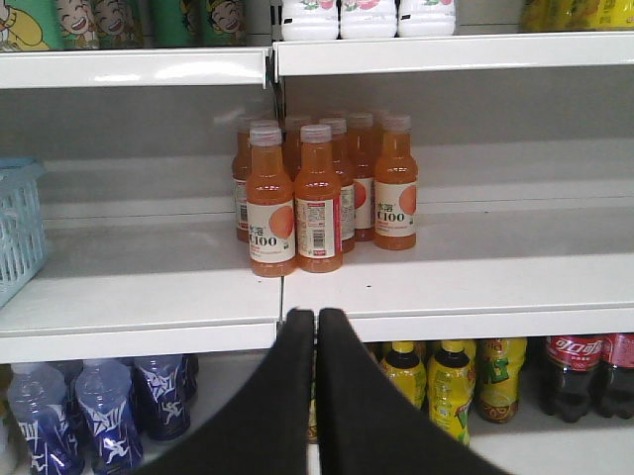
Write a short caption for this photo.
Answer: Drinks on white store shelves
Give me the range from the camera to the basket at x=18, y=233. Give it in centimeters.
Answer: 62.6
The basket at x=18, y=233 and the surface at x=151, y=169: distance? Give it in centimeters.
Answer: 26.2
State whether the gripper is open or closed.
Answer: The gripper looks closed, as no gap shows between its dark fingers.
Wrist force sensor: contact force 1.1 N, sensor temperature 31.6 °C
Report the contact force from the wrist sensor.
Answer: 1.1 N
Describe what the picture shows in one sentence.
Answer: White shelves hold a cluster of orange-brown bottles in the middle, with blue, yellow and dark drink containers below and more items above, while a dark gripper shape reaches in from the bottom edge.
